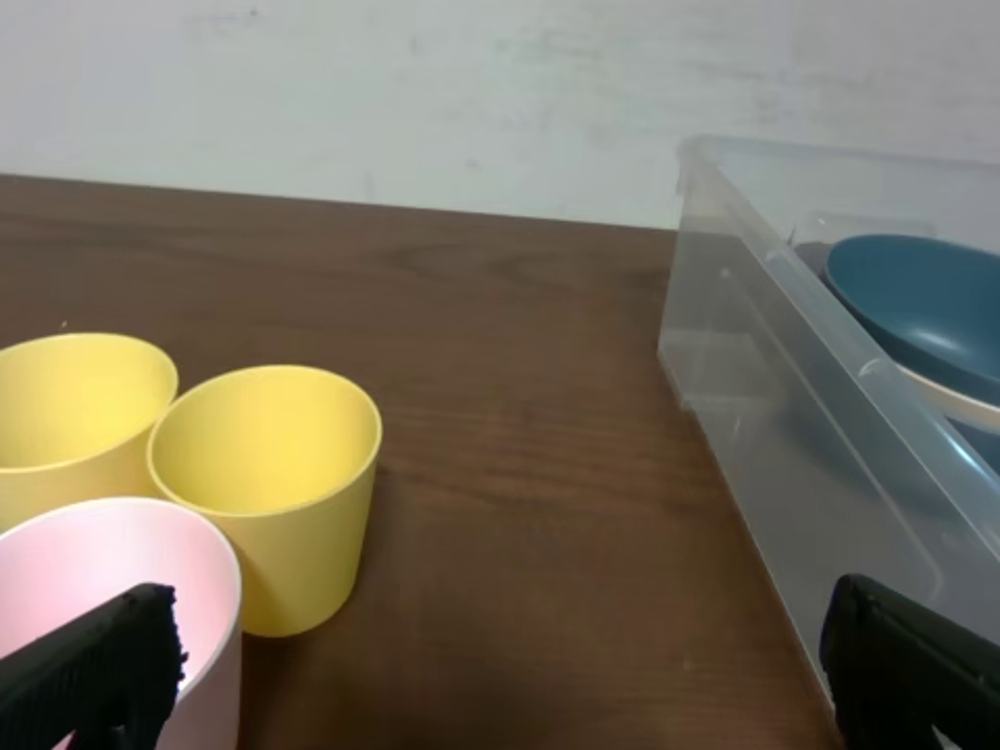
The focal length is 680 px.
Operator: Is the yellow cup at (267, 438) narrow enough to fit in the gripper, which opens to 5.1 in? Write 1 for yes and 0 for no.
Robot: 1
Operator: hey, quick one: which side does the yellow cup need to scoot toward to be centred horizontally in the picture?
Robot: right
